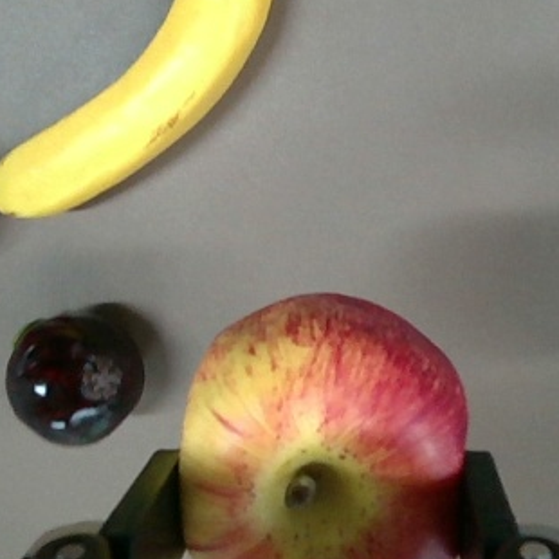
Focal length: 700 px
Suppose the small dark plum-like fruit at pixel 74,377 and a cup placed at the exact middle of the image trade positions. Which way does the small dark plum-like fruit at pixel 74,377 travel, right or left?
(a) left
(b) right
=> (b)
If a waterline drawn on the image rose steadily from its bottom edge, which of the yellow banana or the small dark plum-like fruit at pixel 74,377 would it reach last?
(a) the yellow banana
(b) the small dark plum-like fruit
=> (a)
